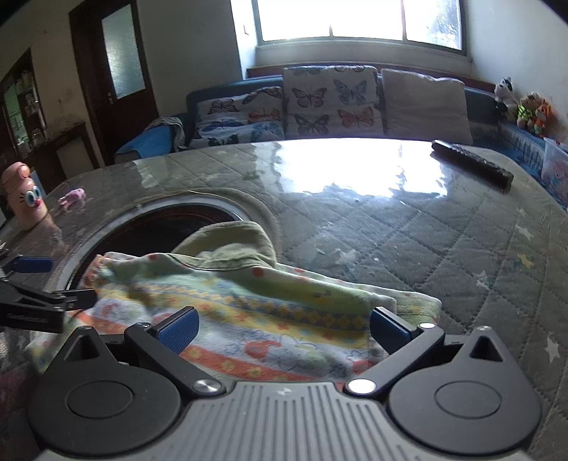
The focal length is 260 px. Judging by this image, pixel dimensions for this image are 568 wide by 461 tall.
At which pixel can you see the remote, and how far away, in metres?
[471,165], 0.339 metres

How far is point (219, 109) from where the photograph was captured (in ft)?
5.069

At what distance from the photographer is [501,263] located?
0.622 feet

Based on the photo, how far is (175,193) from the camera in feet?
1.194

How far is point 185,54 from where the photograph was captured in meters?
1.482

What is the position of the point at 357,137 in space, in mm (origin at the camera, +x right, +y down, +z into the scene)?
(443, -655, 1448)

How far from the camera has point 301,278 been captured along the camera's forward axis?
7.19 inches

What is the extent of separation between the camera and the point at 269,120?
152.5 cm

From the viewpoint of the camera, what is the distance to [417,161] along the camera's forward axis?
1.205 ft

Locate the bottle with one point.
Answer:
[25,197]

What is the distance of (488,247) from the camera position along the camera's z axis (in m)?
0.207

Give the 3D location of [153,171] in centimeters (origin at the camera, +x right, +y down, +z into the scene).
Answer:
(-25.6, -14.7, 45.9)

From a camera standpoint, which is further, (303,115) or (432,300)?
(303,115)

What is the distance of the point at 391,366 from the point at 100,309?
0.742 feet

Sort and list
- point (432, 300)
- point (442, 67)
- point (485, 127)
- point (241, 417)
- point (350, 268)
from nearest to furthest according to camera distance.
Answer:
point (241, 417)
point (432, 300)
point (350, 268)
point (485, 127)
point (442, 67)

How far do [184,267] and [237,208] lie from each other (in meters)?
0.120

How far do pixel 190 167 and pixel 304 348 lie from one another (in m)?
0.395

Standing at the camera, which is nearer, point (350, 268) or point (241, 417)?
point (241, 417)

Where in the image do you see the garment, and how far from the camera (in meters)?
[266, 312], 0.168 meters

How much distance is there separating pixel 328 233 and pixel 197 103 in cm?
179.5
